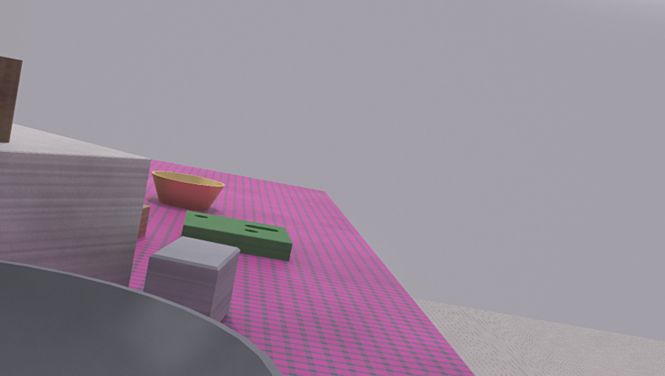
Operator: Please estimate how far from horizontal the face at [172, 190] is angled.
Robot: roughly 66 degrees
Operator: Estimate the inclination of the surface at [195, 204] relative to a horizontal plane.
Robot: roughly 65 degrees
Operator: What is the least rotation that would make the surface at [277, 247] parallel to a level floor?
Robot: roughly 90 degrees
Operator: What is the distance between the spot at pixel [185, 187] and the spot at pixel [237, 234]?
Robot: roughly 154 mm
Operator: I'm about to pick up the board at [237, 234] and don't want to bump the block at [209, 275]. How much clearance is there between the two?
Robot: roughly 157 mm
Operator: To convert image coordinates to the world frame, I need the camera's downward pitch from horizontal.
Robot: roughly 5 degrees
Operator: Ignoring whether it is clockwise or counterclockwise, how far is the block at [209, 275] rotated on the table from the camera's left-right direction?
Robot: roughly 87 degrees
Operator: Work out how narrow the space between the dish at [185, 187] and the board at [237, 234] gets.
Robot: roughly 82 mm
